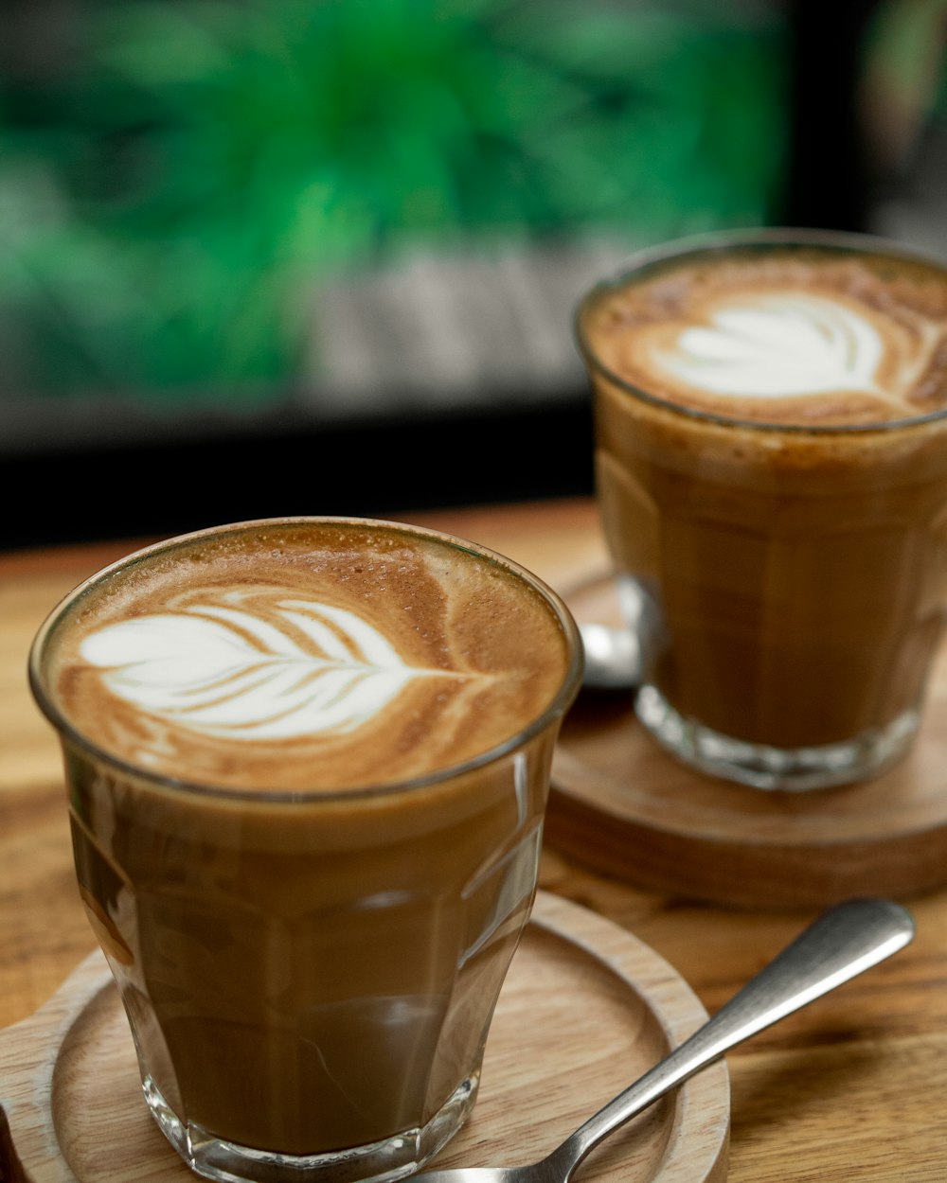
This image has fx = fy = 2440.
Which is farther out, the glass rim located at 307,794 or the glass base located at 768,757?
glass base
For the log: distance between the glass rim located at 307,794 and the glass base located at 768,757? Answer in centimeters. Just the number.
18.9
